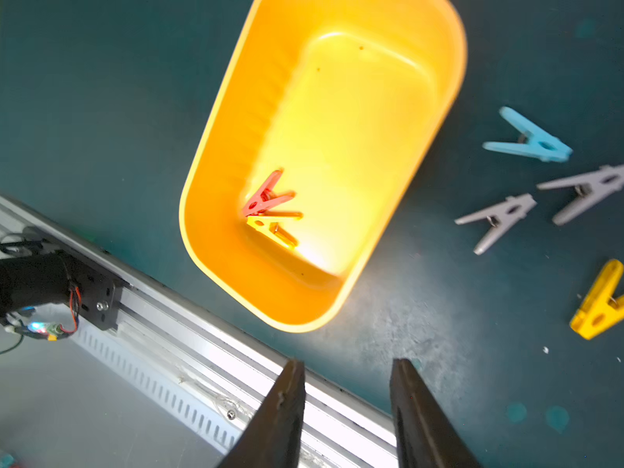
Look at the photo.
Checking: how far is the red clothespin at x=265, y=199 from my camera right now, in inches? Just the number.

11.0

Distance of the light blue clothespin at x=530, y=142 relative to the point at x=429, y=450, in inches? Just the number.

9.0

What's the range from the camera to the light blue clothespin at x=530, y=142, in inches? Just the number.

7.6

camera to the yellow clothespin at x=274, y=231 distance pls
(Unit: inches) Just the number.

10.9

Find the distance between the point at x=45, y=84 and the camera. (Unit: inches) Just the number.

15.8

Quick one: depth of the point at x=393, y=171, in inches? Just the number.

9.1

